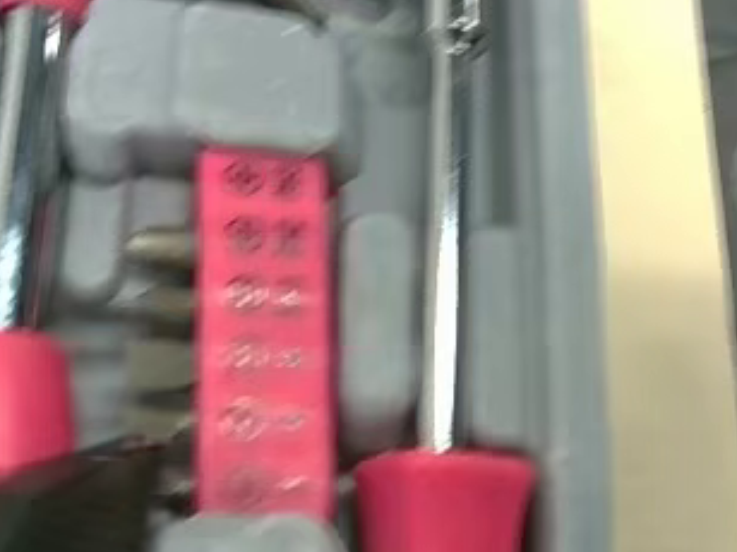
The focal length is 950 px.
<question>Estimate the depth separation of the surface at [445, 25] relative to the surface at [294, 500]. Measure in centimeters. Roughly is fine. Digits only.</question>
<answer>4</answer>
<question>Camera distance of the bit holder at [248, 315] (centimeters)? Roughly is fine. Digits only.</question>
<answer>11</answer>
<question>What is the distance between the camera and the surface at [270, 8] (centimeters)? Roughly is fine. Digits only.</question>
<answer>14</answer>
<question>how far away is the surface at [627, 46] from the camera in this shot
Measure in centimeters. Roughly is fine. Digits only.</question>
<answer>16</answer>
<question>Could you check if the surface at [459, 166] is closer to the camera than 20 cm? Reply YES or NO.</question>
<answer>YES.</answer>
